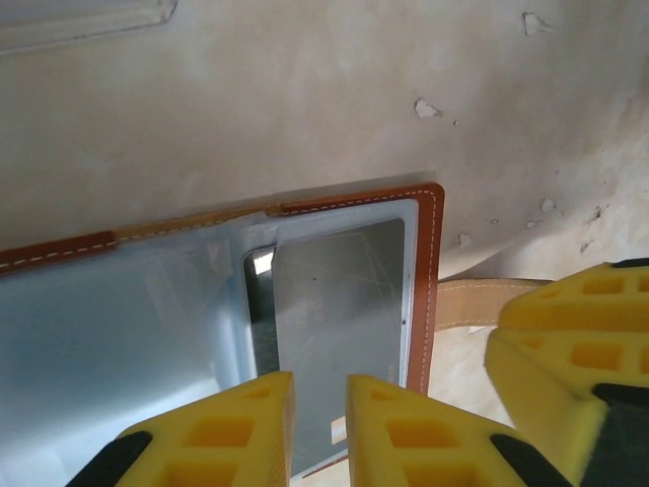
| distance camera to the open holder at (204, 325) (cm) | 11 |
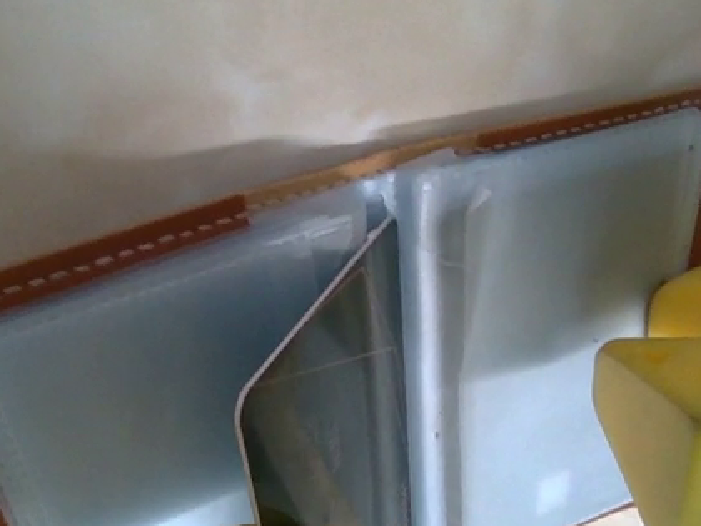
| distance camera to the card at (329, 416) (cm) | 9 |
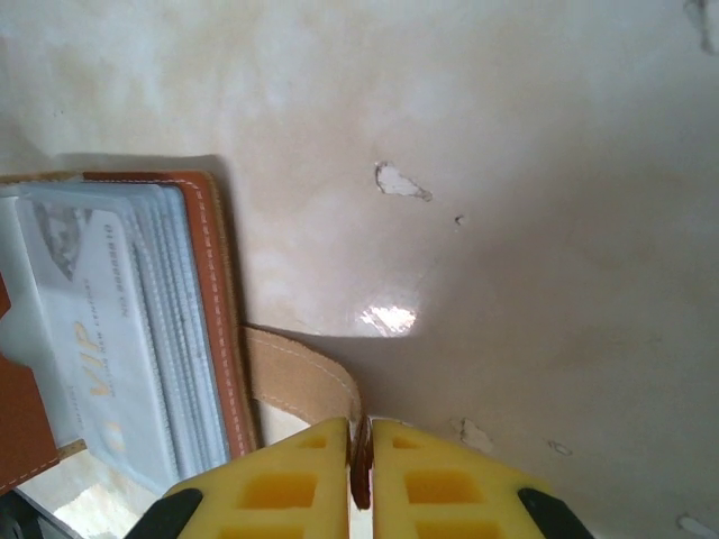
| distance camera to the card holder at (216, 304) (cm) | 11 |
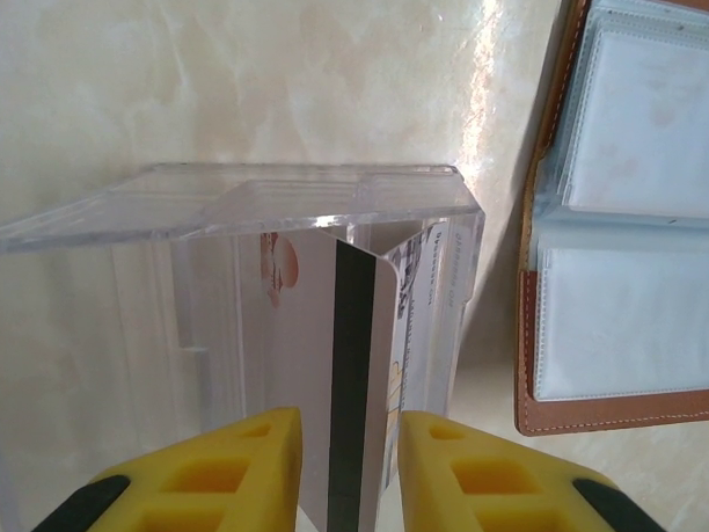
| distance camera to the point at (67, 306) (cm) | 13 |
